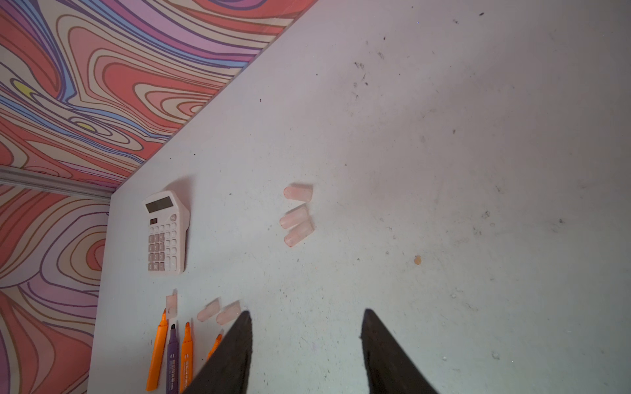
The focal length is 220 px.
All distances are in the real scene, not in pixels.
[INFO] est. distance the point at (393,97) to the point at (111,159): 74.8 cm.
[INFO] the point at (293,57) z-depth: 35.2 cm.
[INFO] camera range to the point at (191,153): 47.1 cm.
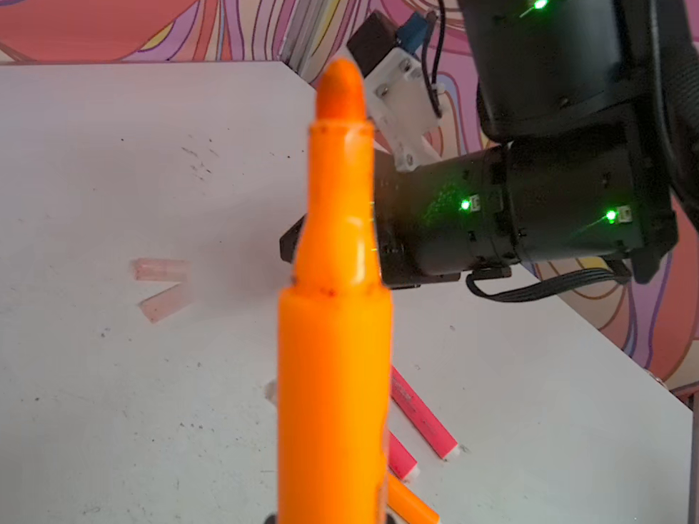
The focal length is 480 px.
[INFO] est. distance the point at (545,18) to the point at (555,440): 35.4 cm.
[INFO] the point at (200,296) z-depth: 35.7 cm.
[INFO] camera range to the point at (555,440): 42.7 cm.
